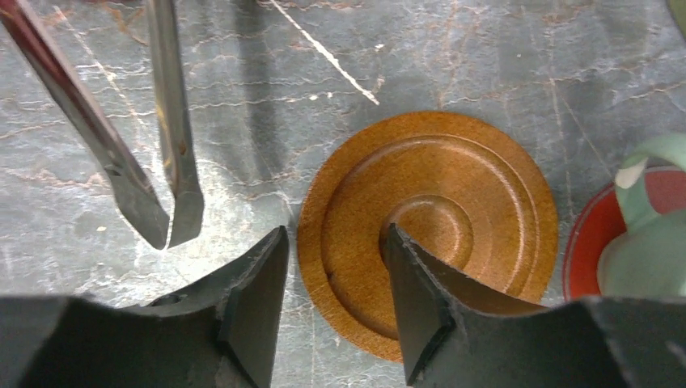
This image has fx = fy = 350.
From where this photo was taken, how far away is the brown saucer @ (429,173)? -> Close to 148 millimeters.
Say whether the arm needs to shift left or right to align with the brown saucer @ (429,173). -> Easy: right.
